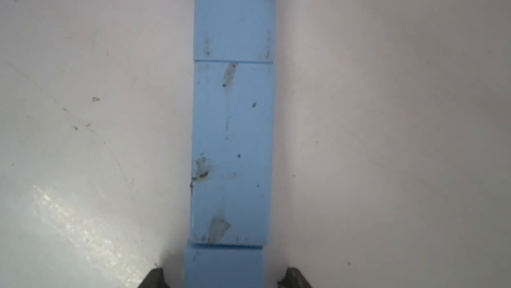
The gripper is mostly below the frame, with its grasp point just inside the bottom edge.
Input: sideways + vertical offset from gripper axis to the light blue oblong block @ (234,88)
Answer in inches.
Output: 0.1 in to the right / 2.8 in up.
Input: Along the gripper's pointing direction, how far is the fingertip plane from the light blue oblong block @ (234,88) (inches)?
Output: Approximately 0.8 in.
